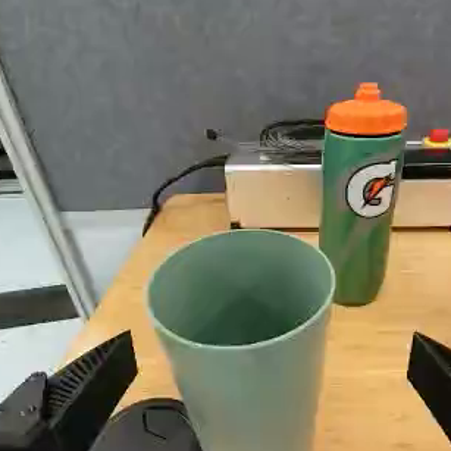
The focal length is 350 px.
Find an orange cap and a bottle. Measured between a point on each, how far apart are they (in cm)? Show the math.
Orange cap: at (366, 115), depth ≈ 28.4 cm
Bottle: at (363, 165), depth ≈ 29.8 cm
Gap across the image ≈ 3.7 cm
Depth gap = 29.8 − 28.4 = 1.4 cm
Straight-line distance = √(gap across the image² + depth gap²) = √(3.7² + 1.4²) = 4.0 cm
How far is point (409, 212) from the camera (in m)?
0.50
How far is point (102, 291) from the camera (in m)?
0.88
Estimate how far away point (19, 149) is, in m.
0.67
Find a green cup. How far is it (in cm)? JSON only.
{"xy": [241, 297], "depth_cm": 21.6}
